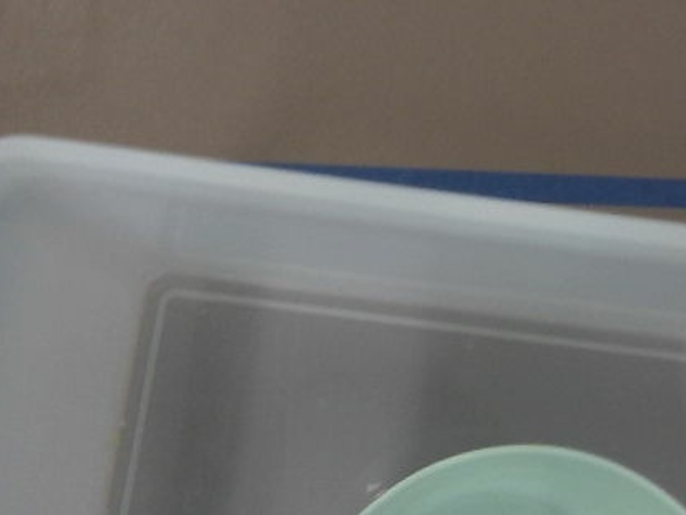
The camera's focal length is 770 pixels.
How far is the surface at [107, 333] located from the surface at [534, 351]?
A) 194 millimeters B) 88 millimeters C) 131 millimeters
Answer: C) 131 millimeters
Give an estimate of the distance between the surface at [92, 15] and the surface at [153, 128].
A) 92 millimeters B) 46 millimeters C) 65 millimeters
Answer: B) 46 millimeters
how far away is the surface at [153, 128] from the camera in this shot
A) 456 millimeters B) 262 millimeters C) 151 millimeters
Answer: B) 262 millimeters
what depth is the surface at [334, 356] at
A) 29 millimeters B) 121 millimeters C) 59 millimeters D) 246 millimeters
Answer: D) 246 millimeters
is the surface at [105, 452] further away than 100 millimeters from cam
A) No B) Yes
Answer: B) Yes
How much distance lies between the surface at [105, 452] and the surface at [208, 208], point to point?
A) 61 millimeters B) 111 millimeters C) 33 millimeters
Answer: B) 111 millimeters
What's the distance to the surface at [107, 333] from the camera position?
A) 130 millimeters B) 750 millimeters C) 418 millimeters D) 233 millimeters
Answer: D) 233 millimeters
